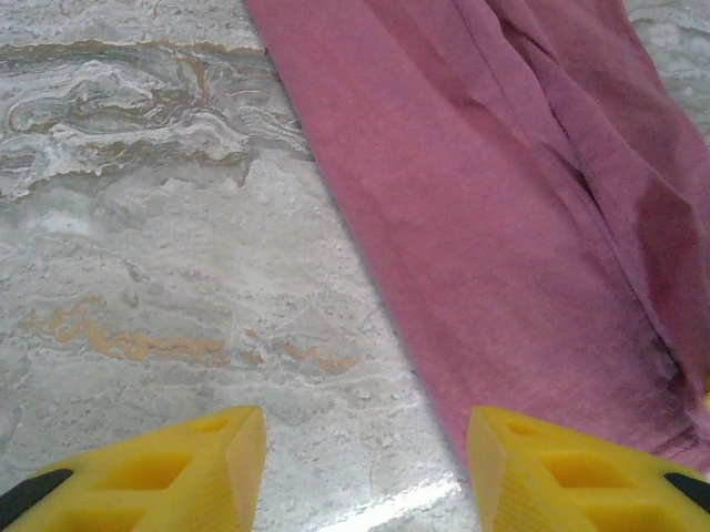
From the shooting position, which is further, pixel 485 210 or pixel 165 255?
pixel 485 210

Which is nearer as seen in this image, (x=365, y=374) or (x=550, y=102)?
(x=365, y=374)

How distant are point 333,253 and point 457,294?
2.28 inches

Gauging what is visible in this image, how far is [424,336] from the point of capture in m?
0.186

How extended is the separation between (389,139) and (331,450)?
137mm

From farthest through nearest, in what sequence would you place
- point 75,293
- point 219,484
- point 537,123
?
point 537,123
point 75,293
point 219,484

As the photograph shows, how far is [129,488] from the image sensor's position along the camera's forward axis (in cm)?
6.6

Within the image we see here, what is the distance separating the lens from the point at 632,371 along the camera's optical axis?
204 millimetres

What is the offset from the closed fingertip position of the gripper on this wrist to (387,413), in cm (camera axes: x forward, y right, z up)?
(8.6, 1.0, -2.6)

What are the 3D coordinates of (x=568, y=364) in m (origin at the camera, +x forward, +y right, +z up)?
(0.199, 0.096, -0.045)

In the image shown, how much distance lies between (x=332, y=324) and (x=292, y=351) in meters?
0.020

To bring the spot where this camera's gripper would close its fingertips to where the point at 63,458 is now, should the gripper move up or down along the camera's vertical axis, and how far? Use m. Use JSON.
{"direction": "down", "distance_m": 0.032}

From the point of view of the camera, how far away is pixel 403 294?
0.188 metres

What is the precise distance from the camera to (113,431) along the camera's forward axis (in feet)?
0.512

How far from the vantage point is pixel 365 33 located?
8.19 inches

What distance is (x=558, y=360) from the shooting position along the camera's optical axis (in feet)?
0.652

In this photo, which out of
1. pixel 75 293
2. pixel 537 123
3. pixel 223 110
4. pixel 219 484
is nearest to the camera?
pixel 219 484

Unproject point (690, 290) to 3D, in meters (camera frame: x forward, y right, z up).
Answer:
(0.204, 0.156, -0.011)

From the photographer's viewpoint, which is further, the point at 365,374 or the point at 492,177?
the point at 492,177

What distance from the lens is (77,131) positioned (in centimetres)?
17.3

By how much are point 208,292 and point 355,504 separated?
102mm

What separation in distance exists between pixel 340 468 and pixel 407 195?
0.118 m

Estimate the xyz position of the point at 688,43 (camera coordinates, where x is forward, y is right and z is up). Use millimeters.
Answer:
(259, 197, 134)

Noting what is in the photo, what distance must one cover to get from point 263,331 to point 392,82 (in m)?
0.130

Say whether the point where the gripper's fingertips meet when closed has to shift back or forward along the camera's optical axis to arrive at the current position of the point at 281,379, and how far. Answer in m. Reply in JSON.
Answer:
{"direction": "forward", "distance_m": 0.079}

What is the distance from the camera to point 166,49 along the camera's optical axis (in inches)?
7.39

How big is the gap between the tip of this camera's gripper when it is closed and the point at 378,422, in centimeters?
8.9
